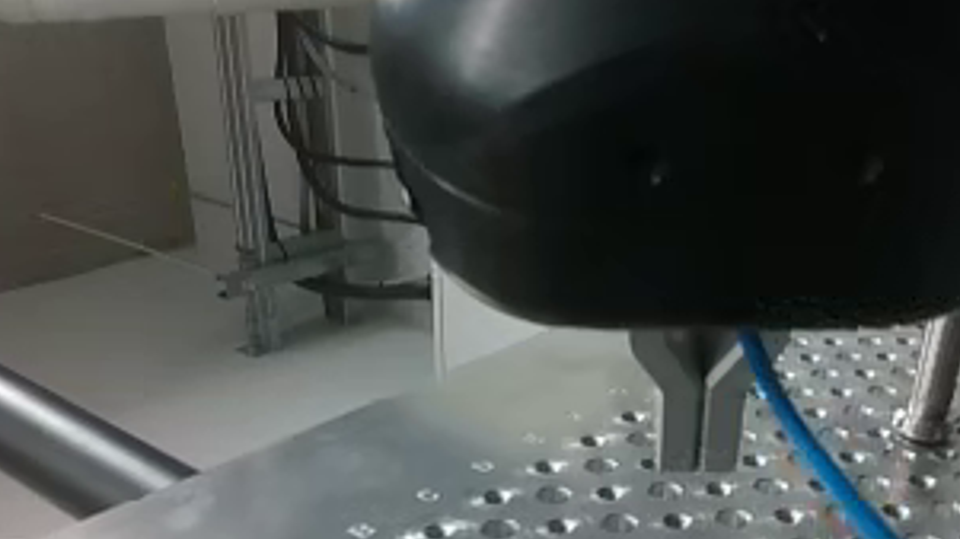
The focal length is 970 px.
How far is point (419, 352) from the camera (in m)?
2.004
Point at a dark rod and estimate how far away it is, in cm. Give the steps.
Location: (49, 444)
Edge pixels: (25, 483), (67, 404)
Apparent span = sqrt((67 - 25)**2 + (483 - 404)**2) = 89 px
True span ~ 2.8 cm
Distance = focal length * true span / apparent span = 970 * 2.8 / 89 = 30.5 cm
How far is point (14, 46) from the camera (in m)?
2.114
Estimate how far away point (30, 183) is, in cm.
222.2
